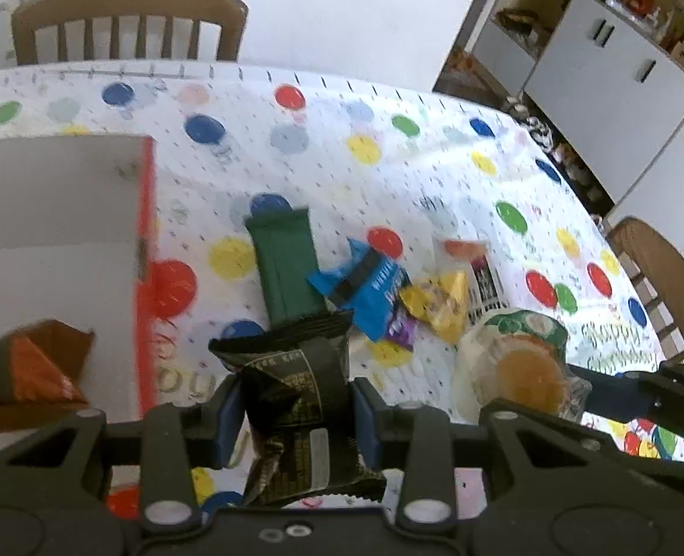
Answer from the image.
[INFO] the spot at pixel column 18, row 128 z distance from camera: 35.2 centimetres.
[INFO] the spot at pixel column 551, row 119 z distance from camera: 219.8 centimetres.
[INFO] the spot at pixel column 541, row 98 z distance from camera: 222.8 centimetres.
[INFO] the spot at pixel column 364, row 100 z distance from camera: 54.3 centimetres.
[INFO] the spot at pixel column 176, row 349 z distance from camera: 28.3 centimetres.
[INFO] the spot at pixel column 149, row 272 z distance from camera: 20.7 centimetres.
